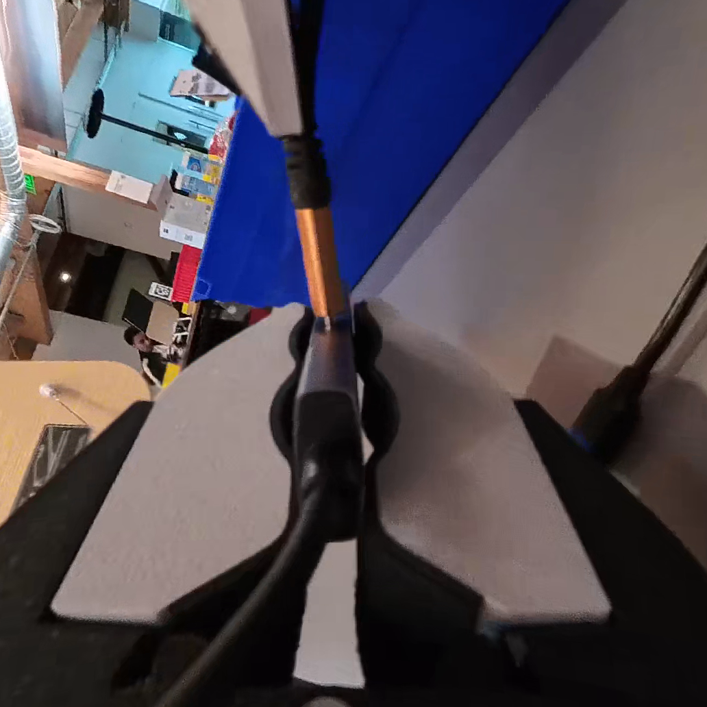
What depth does the camera see the spot at pixel (361,558) at? Answer in a sentence.

The spot at pixel (361,558) is at a depth of 7.6 centimeters.

Give the depth of the spot at pixel (241,201) relative to the camera. Answer in a sentence.

The distance from the camera to the spot at pixel (241,201) comes out to 28.9 centimeters.

Guess how far the spot at pixel (360,202) is from the lens. Answer in a sentence.

Relative to the camera, the spot at pixel (360,202) sits at a depth of 29.4 centimeters.

Give the 3D distance separating the spot at pixel (633,225) and the spot at pixel (361,558). Answer in a sentence.

The 3D distance between the spot at pixel (633,225) and the spot at pixel (361,558) comes to 11.6 centimeters.

